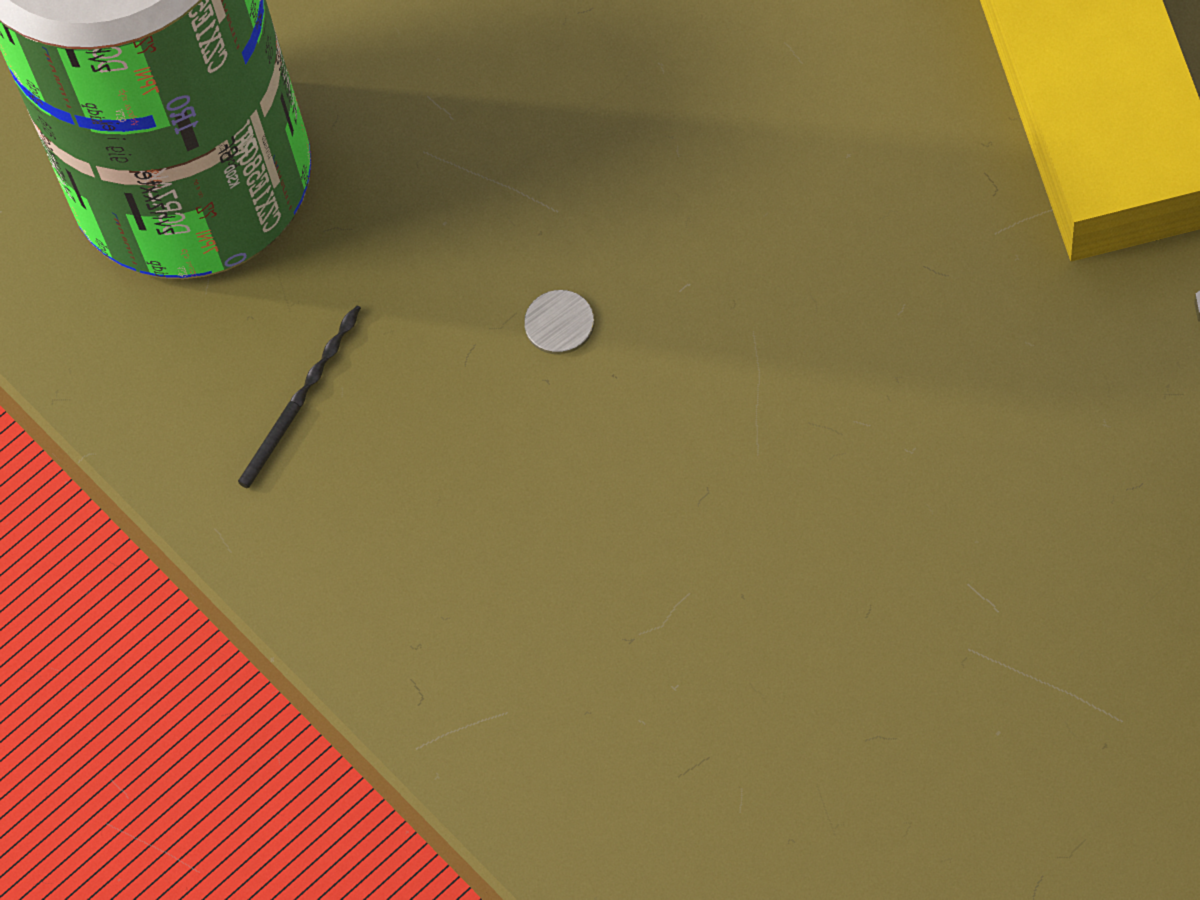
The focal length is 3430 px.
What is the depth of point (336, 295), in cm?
90.5
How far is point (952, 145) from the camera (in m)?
0.91
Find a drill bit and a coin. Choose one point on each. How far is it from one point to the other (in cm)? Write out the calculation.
Drill bit: at (295, 403), depth ≈ 88.8 cm
Coin: at (559, 322), depth ≈ 89.4 cm
Gap across the image ≈ 7.2 cm
Depth gap = 89.4 - 88.8 = 0.6 cm
Total distance = sqrt(gap across the image^2 + depth gap^2) = sqrt(7.2^2 + 0.6^2) = 7.2 cm
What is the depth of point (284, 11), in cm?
94.6
